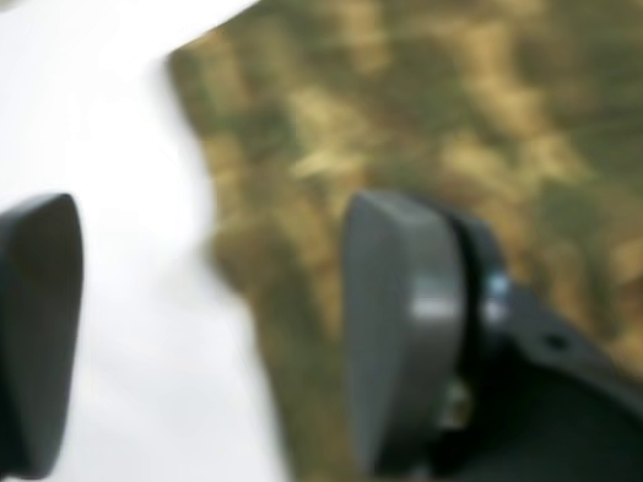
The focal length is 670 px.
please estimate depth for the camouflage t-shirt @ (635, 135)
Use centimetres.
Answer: The depth is 25.2 cm.
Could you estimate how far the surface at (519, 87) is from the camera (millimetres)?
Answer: Somewhere near 276 mm.
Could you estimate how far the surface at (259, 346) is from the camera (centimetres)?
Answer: Its depth is about 27.7 cm.
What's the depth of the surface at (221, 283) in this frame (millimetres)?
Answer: 295 mm from the camera.
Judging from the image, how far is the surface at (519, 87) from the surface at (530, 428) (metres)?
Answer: It comes to 0.217 m.
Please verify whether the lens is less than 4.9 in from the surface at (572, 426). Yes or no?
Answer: yes
